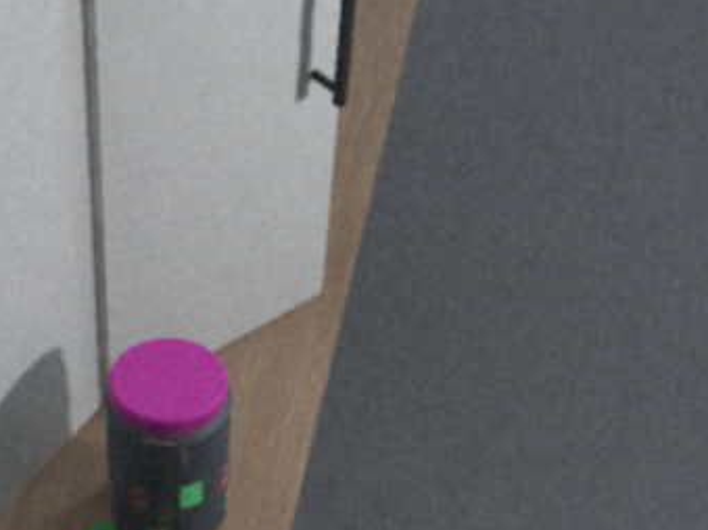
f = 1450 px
range the jar @ (168, 443) to the surface at (339, 364) (m):
1.269
depth to the jar @ (168, 443) (m):
0.958
further back: the surface at (585, 407) or the surface at (97, 362):
surface at (585, 407)
deeper of the surface at (349, 466) and the surface at (255, 270):
surface at (349, 466)
the surface at (115, 489) vs the surface at (339, 364) nearer camera:
surface at (115, 489)
